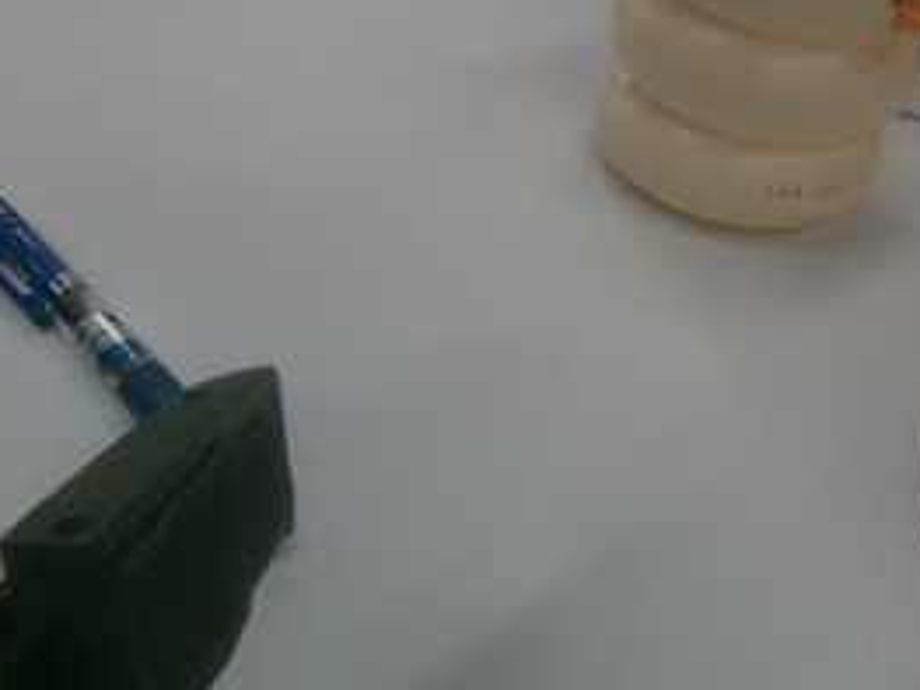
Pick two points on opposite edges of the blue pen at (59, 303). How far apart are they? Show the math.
Real span ≈ 1.5 cm
Opposite edges: (37, 325), (82, 281)
Span in pixels = √((82 − 37)² + (325 − 281)²) = 63 px
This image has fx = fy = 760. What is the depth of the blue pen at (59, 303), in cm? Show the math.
Depth = focal length × real span ÷ span in pixels = 760 × 1.5 ÷ 63 = 18.1 cm
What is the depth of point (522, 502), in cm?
17.1
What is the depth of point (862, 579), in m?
0.167
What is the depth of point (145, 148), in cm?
25.1
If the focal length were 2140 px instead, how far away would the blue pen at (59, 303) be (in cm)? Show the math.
Depth = focal length × real span ÷ span in pixels = 2140 × 1.5 ÷ 63 = 51.0 cm
